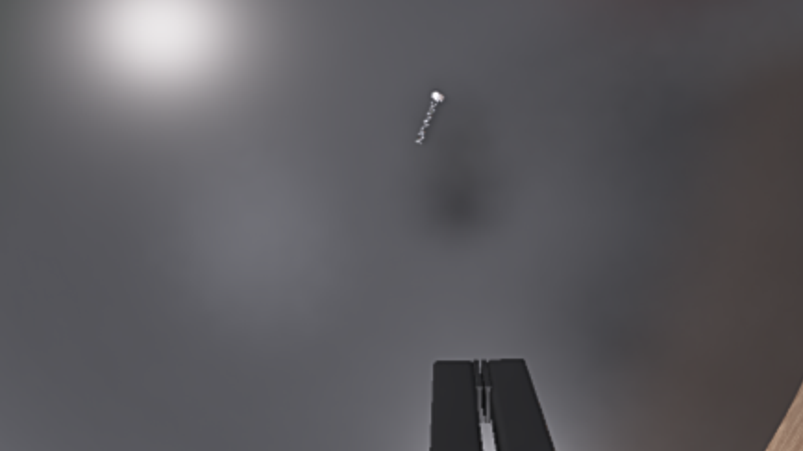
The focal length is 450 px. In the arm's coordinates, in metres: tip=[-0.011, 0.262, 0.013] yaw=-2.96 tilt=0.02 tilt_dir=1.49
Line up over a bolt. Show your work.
Bolt: pixel (435, 98)
Spot straight below the gripper: (466, 273)
Error right in the picture ≈ -0.014 m
Error up in the picture ≈ 0.090 m
Picture right, in the arm's axes = (cos(yaw), sin(yaw)) = (cos(-2.96), sin(-2.96)) = (-0.984, -0.181)
Picture up, in the arm's axes = (-sin(yaw), cos(yaw)) = (0.181, -0.984)
Move = error right × picture right + error up × picture up = -0.014 × (-0.984, -0.181) + 0.090 × (0.181, -0.984) = (0.030, -0.086) m
New position = tip + move = (-0.011, 0.262) + (0.030, -0.086) = (0.019, 0.176) m
Length of the move = √(0.030² + (-0.086)²) = 0.091 m
Lined up before moving (within 0.02 m)? 0.091 ≥ 0.02, so no
